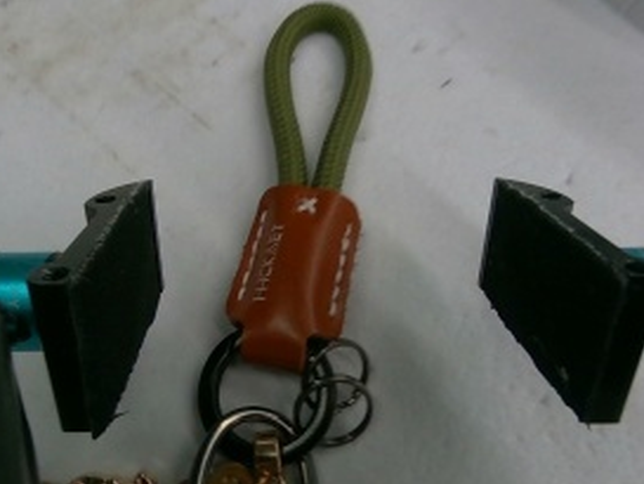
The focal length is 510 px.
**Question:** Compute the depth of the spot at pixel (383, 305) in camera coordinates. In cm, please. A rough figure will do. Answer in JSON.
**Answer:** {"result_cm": 11}

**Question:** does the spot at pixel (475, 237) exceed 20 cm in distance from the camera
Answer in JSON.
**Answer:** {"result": false}

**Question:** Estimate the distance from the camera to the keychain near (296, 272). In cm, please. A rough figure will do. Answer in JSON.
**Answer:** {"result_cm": 10}

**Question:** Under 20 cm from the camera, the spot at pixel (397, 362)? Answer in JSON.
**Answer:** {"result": true}

